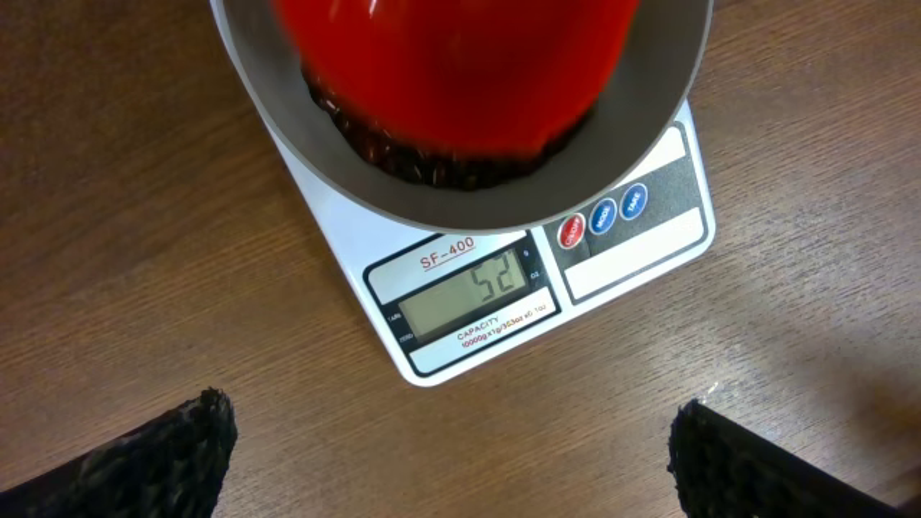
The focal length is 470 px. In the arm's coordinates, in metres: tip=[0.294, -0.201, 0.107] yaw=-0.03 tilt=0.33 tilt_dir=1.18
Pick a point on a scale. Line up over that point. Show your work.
Scale: at (462, 294)
Spot straight below the gripper: (430, 307)
Offset right in the image: about 0.013 m
Offset up in the image: about 0.005 m
Image right, in the arm's axes = (cos(yaw), sin(yaw)) = (cos(-0.03), sin(-0.03)) = (1.000, -0.030)
Image up, in the arm's axes = (-sin(yaw), cos(yaw)) = (0.030, 1.000)
Move = offset right * image right + offset up * image up = 0.013 * (1.000, -0.030) + 0.005 * (0.030, 1.000) = (0.013, 0.005) m
Target = tip + move = (0.294, -0.201) + (0.013, 0.005) = (0.307, -0.196) m
Distance to move = sqrt(0.013^2 + 0.005^2) = 0.014 m
Lined up to begin with (within 0.02 m)? 0.014 < 0.02, so yes
